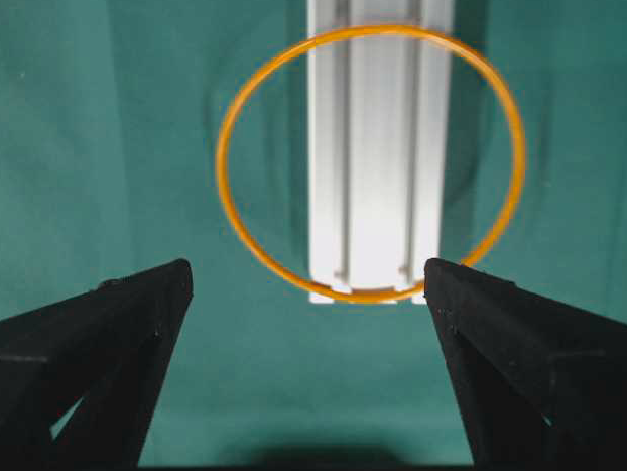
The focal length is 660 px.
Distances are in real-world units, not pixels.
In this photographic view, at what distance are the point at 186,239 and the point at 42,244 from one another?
76 mm

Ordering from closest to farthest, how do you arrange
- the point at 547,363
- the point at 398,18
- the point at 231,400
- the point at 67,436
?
the point at 547,363 → the point at 67,436 → the point at 398,18 → the point at 231,400

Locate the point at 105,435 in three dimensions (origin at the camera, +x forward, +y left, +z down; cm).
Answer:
(12.0, 3.9, 3.7)

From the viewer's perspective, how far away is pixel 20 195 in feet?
1.082

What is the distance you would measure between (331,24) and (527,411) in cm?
19.6

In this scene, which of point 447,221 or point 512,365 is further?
point 447,221

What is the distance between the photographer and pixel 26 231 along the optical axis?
1.115 feet

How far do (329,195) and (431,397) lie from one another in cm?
15.5

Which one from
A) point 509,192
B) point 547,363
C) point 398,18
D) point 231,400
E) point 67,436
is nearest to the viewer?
point 547,363

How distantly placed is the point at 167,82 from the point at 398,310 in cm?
17.3

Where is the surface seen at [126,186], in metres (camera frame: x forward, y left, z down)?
(0.331, 0.095, -0.025)

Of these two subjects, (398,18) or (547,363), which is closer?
(547,363)

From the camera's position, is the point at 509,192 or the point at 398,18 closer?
the point at 398,18

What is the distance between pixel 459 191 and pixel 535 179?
38 mm

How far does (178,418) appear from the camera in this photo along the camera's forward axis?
395 mm

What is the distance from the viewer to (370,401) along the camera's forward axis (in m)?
0.392

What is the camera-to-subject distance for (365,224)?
314 millimetres

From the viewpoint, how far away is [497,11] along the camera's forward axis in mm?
296

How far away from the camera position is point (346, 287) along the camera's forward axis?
1.096 feet

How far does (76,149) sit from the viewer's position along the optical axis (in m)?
0.321

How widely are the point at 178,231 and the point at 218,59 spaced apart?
93mm

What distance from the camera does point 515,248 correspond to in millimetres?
352

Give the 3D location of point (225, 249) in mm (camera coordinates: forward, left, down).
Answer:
(350, 47, 8)
